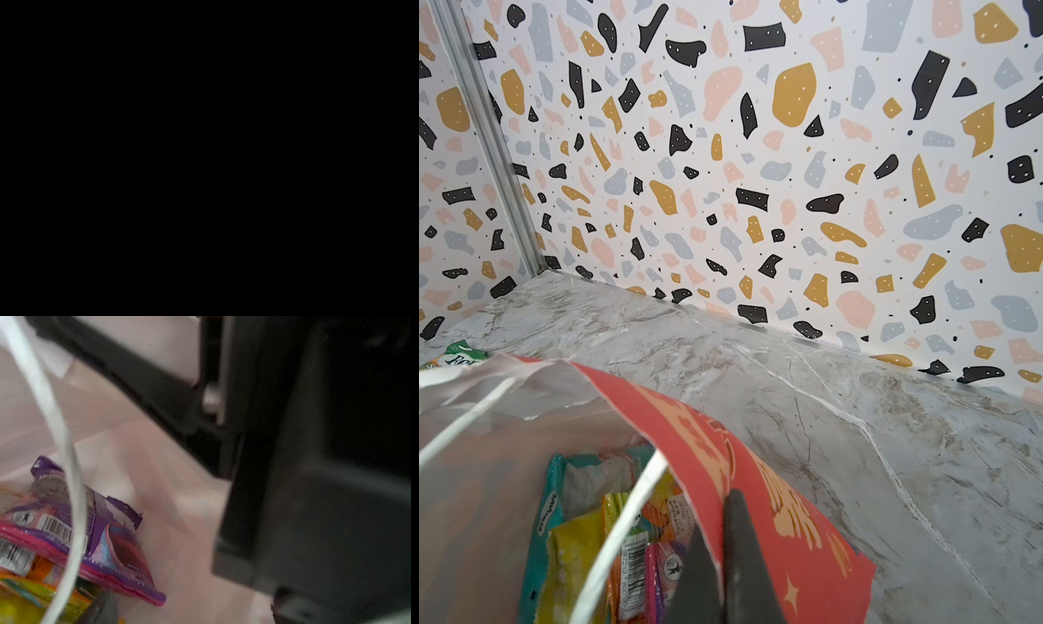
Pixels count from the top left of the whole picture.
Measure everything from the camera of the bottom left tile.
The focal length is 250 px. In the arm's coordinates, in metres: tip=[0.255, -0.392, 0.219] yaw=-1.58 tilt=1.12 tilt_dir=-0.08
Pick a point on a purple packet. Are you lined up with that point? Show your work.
Purple packet: at (115, 543)
Where the gripper would land if lowered straight down: (194, 606)
Gap right in the image ≈ -0.050 m
Gap up in the image ≈ 0.060 m
Image right, in the arm's axes = (cos(yaw), sin(yaw)) = (cos(-1.58), sin(-1.58)) = (-0.009, -1.000)
Image up, in the arm's axes = (-sin(yaw), cos(yaw)) = (1.000, -0.009)
Move = gap right * image right + gap up * image up = -0.050 * (-0.009, -1.000) + 0.060 * (1.000, -0.009) = (0.060, 0.049) m
New position = tip + move = (0.255, -0.392) + (0.060, 0.049) = (0.315, -0.343) m
Length of the move = sqrt(0.060^2 + 0.049^2) = 0.077 m
Lined up (within 0.02 m)? 0.077 >= 0.02, so no
